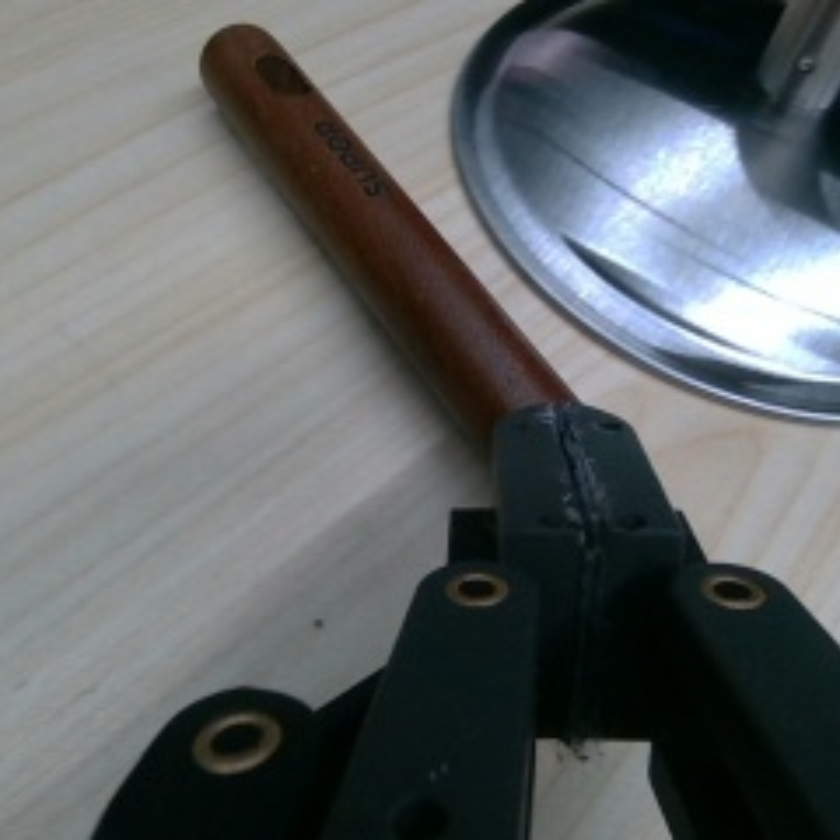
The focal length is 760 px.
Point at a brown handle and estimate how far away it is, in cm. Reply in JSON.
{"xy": [491, 376], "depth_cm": 10.6}
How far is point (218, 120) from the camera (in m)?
0.17
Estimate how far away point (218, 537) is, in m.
0.12
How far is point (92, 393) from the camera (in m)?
0.13
